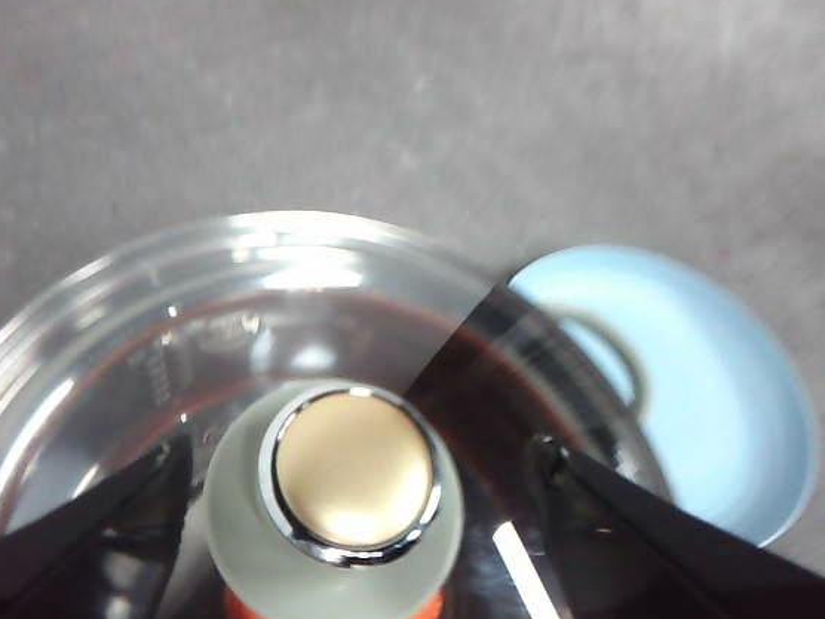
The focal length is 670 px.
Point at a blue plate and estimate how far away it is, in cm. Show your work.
Position in the image: (714, 391)
Edges: (593, 247), (797, 515)
Span in the image = sqrt((797 - 593)^2 + (515 - 247)^2) = 337 px
Real span: about 19.9 cm
Distance from the camera = focal length * real span / span in the image = 670 * 19.9 / 337 = 39.6 cm
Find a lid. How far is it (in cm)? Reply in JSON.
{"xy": [358, 392], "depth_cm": 17.9}
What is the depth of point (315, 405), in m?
0.175
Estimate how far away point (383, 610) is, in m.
0.171
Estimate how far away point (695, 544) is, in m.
0.087
